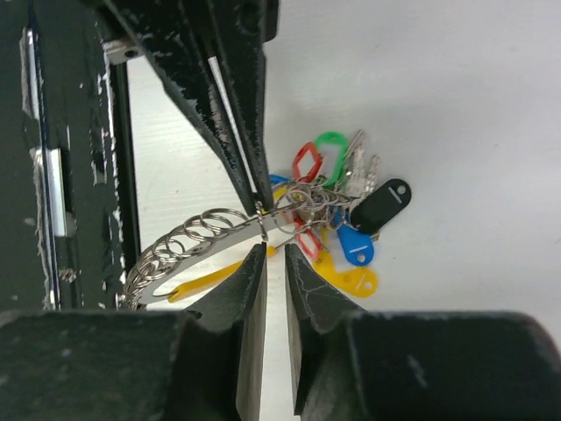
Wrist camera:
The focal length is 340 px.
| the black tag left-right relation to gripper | Right |
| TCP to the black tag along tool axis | 0.073 m |
